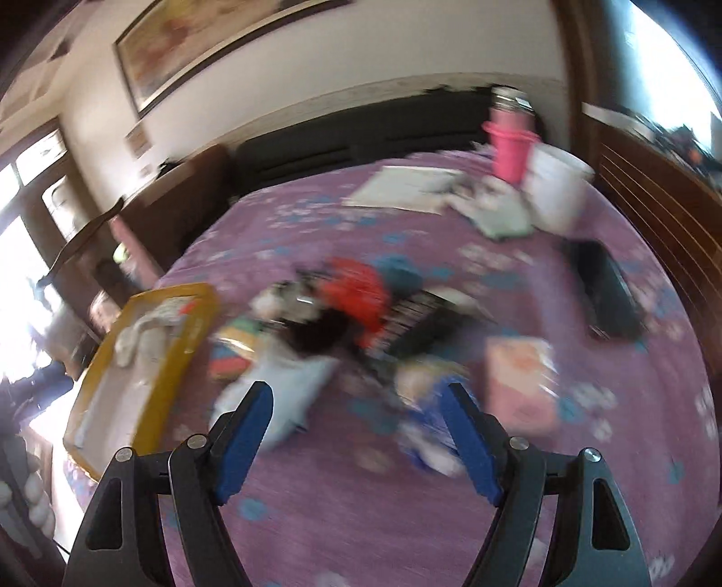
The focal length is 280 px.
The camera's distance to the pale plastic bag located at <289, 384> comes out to 0.21 m.
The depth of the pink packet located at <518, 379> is 0.17 m.
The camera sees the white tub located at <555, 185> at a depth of 0.25 m.
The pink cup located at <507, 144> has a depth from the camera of 0.36 m.
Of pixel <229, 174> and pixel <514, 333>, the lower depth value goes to pixel <514, 333>.
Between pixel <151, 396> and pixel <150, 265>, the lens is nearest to pixel <151, 396>.
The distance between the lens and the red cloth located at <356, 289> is 0.23 m.
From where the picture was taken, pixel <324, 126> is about 1.27 m away.
